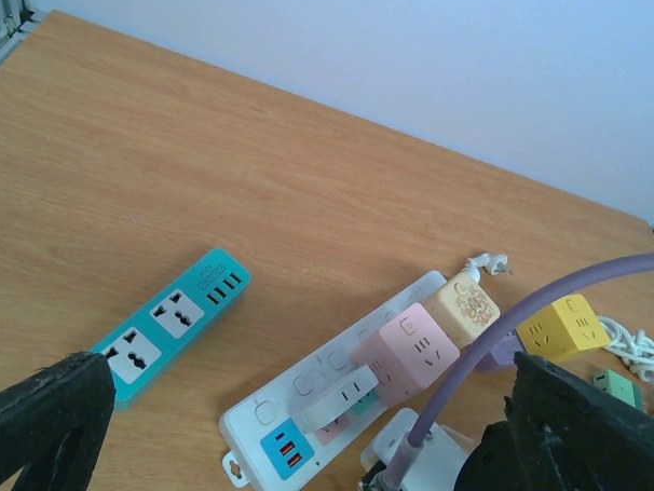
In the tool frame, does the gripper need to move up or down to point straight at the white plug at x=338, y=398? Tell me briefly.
Shift down.
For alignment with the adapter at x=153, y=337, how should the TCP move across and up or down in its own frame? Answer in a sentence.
The gripper should go 12.6 cm to the left and 15.5 cm down.
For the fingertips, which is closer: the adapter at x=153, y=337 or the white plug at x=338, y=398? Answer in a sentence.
The jaws are nearer to one of the adapter at x=153, y=337 and the white plug at x=338, y=398, namely the white plug.
